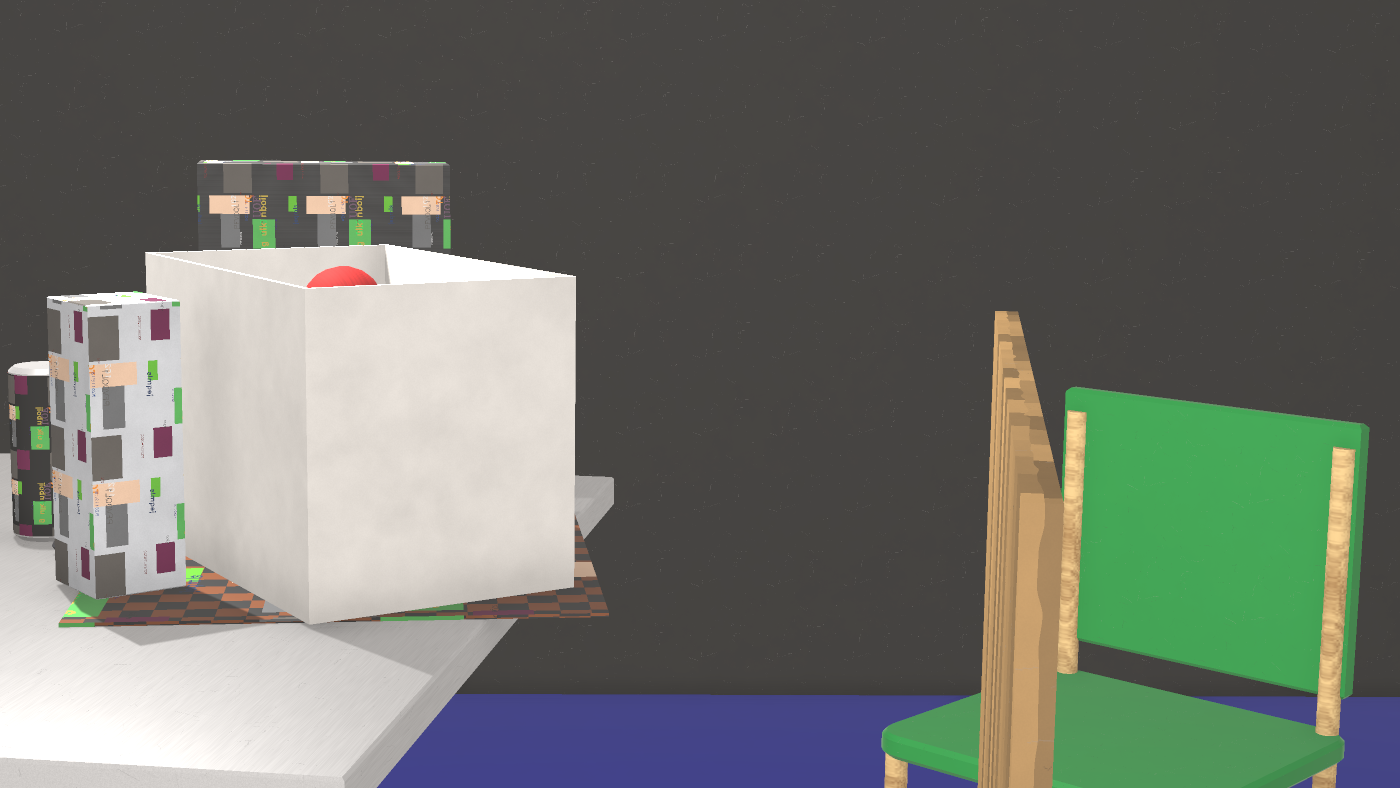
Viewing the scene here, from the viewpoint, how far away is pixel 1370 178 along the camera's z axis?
4156 mm

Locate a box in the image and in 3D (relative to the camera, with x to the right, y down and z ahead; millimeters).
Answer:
(117, 442), at (-394, 33, 1400)

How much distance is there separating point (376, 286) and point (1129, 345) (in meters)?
3.04

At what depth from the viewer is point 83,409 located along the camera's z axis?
4.571ft

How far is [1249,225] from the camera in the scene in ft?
13.65

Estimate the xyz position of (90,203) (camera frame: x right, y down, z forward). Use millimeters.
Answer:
(-1198, -374, 4067)

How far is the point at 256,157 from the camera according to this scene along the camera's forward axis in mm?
4066

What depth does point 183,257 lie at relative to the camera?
1575 mm

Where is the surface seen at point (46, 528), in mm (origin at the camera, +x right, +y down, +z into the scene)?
(-500, 103, 1583)

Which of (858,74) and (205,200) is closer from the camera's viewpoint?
(205,200)

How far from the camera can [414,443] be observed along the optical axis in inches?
54.13

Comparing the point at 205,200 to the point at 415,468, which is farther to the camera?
the point at 205,200

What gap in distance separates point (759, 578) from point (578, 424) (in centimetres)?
48.8

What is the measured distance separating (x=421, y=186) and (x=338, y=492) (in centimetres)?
45.3

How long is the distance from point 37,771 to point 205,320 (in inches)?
17.99

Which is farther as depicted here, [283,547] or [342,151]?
[342,151]

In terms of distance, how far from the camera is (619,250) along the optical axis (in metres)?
4.12

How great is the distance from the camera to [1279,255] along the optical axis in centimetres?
417.2
